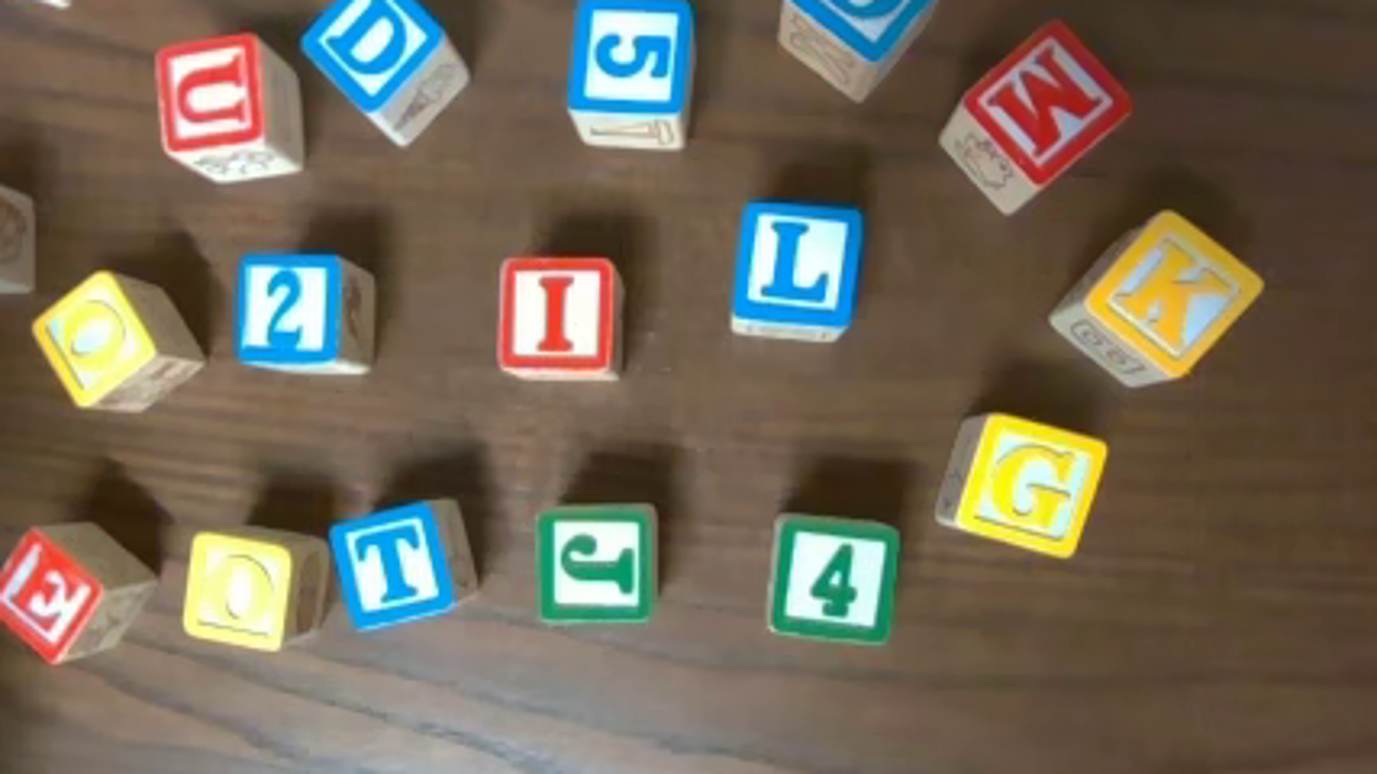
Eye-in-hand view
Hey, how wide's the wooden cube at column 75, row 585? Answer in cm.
3.9 centimetres

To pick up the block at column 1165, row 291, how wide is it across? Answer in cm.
3.5 centimetres

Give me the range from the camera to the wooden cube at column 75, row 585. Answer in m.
0.303 metres

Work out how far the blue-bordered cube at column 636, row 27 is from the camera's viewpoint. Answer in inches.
10.6 inches

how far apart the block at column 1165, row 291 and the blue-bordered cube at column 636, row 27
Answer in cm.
14.7 centimetres

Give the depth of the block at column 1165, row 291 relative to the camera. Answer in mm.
253 millimetres

